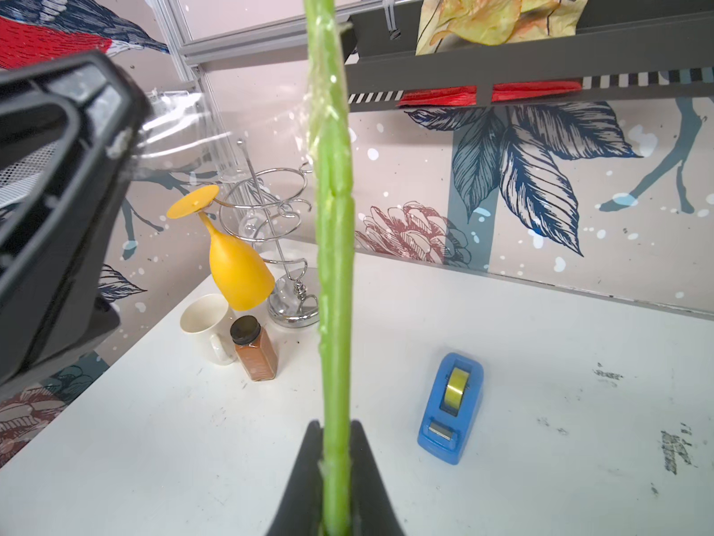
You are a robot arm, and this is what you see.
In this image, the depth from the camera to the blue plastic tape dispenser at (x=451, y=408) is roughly 0.394 m.
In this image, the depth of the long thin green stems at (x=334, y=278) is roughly 0.065 m.
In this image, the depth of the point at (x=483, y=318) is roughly 0.534 m.
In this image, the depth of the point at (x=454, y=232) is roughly 0.631 m.
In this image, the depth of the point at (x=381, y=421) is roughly 0.424 m.
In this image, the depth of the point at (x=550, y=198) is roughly 0.527 m.
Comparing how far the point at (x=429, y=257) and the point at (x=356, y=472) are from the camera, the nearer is the point at (x=356, y=472).
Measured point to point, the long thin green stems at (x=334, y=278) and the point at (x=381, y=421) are 0.410 m apart.
